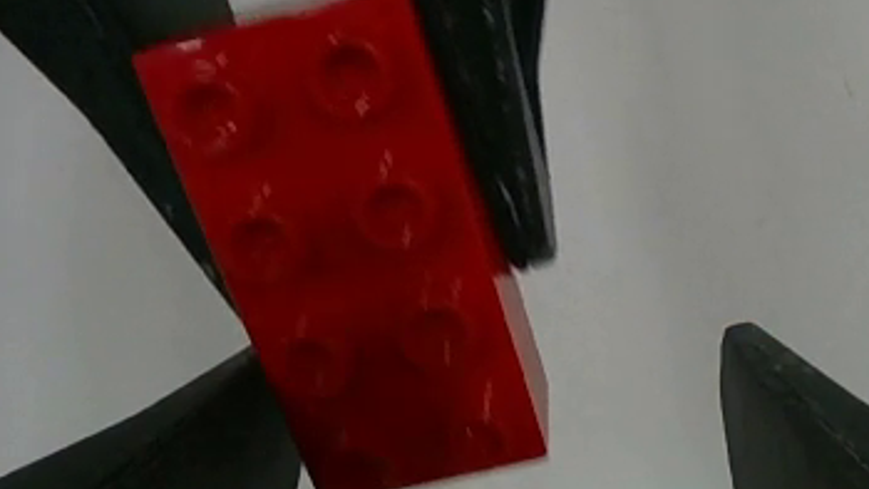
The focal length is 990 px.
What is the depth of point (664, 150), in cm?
43.0
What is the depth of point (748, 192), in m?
0.424
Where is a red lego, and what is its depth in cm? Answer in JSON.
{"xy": [309, 132], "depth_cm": 11.2}
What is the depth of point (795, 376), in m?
0.119
